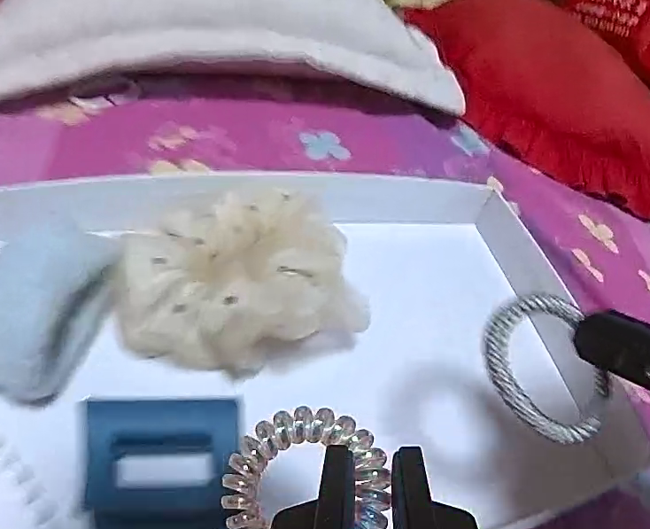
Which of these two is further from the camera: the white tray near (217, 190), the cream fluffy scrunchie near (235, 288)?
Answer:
white tray
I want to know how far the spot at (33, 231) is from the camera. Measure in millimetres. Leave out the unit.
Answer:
206
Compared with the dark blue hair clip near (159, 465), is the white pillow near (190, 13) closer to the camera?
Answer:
no
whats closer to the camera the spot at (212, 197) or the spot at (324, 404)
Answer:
spot at (324, 404)
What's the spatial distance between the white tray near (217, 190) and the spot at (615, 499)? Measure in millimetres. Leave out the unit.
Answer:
274
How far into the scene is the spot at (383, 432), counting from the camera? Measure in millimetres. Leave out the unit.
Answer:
243
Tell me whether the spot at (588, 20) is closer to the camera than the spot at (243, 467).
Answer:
no
